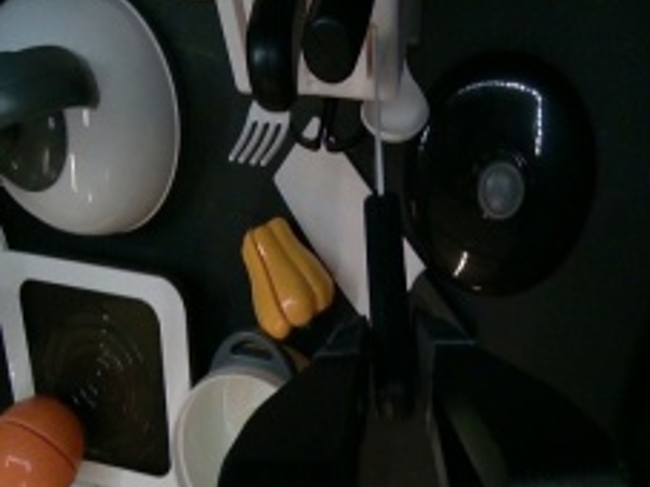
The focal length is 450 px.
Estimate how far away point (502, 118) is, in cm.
25.2
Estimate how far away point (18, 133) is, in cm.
23.7
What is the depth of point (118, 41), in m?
0.258
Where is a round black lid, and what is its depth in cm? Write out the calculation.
Position in the image: (493, 176)
Endpoints: (405, 174), (594, 174)
Span in the image = 594 − 405 = 189 px
True span ≈ 10.8 cm
Distance = focal length × true span / span in the image = 450 × 10.8 / 189 = 25.7 cm
